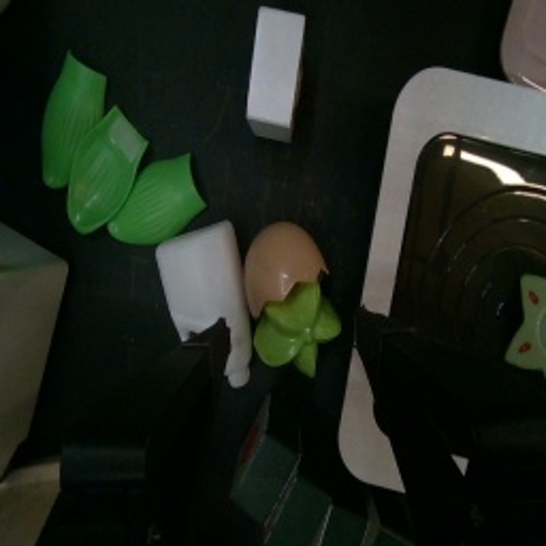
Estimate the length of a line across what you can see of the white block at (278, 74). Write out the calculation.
True span ≈ 2.1 cm
Edge pixels: (250, 72), (299, 77)
Span in pixels = sqrt((299 - 250)^2 + (77 - 72)^2) = 49 px
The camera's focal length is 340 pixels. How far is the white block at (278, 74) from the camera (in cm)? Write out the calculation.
Distance from the camera = focal length * true span / span in pixels = 340 * 2.1 / 49 = 14.6 cm
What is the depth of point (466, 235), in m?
0.151
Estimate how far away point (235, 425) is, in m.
0.203
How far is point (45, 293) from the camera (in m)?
0.175
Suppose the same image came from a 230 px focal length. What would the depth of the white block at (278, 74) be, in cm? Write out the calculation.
Distance from the camera = focal length * true span / span in pixels = 230 * 2.1 / 49 = 9.9 cm
